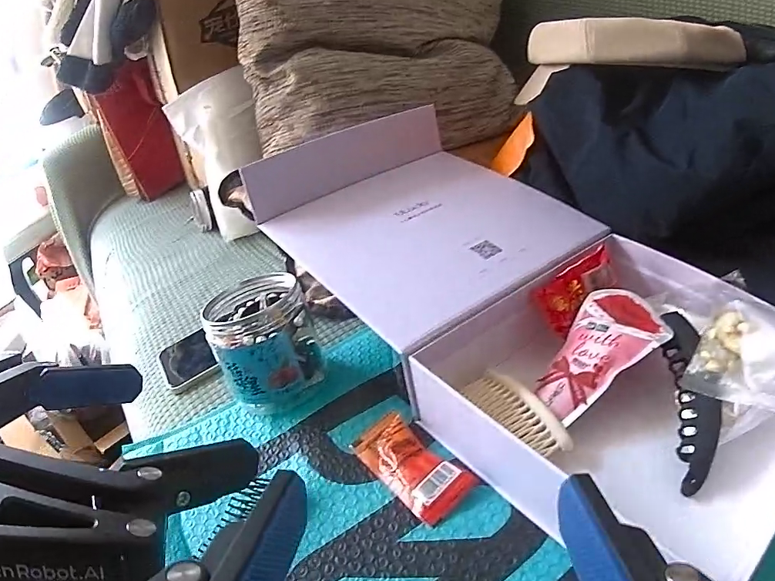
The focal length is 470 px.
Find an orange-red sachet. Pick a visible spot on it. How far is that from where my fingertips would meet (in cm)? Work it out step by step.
Where the fingertips would meet: pixel (435, 482), depth: about 12.9 cm
Orange-red sachet: pixel (415, 472), depth: about 27.8 cm
Forward = object depth - fingertip depth = 27.8 - 12.9 = 14.9 cm
Right of the fingertips: about -1.1 cm
Down from the fingertips: about 3.6 cm
Distance = sqrt(forward^2 + right^2 + down^2) = sqrt(14.9^2 + (-1.1)^2 + 3.6^2) = 15.4 cm
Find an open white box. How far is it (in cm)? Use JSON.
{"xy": [480, 428], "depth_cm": 25.2}
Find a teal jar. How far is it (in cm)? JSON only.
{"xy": [265, 345], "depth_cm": 30.5}
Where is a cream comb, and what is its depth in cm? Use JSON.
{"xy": [519, 410], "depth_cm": 29.6}
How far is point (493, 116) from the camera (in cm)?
52.4
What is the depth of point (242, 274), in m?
0.518
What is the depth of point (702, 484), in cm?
23.9
